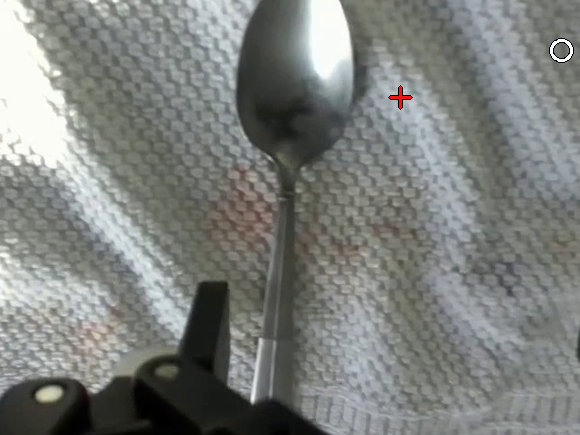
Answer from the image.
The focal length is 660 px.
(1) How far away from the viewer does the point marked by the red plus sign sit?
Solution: Seen from the camera, the point marked by the red plus sign lies at a depth of 20 cm.
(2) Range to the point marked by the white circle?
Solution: Relative to the camera, the point marked by the white circle sits at a depth of 19 cm.
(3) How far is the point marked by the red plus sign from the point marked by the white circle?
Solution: From the point marked by the red plus sign to the point marked by the white circle it is 5 cm.
